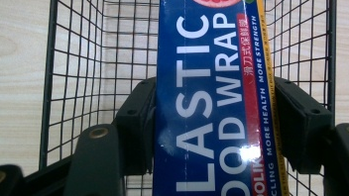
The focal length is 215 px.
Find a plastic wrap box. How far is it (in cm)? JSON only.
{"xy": [213, 84], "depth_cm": 7.7}
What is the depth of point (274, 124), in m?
0.074
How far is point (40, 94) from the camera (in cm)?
17.6
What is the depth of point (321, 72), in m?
0.201
